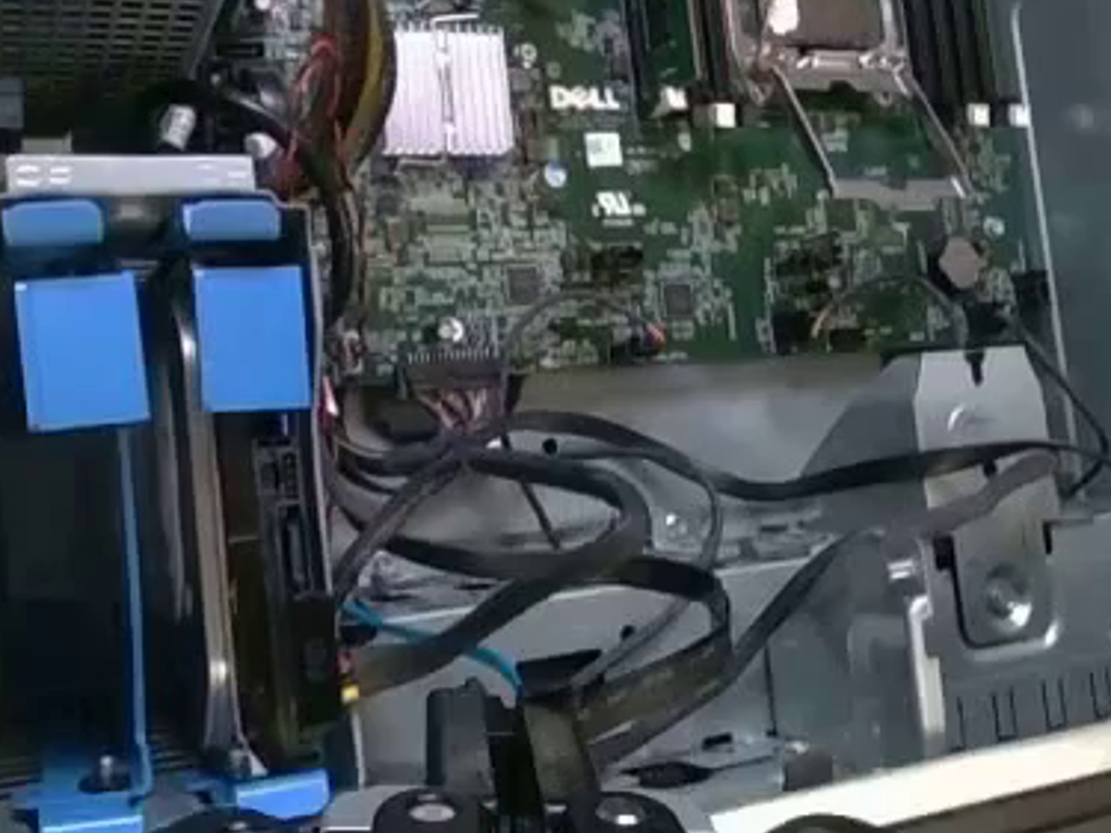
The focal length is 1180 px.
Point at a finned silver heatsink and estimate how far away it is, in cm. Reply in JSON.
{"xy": [454, 75], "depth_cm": 37.4}
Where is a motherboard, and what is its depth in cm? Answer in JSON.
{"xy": [665, 140], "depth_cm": 40.5}
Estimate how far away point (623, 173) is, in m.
0.399
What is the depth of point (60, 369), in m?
0.200
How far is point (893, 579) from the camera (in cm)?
25.5
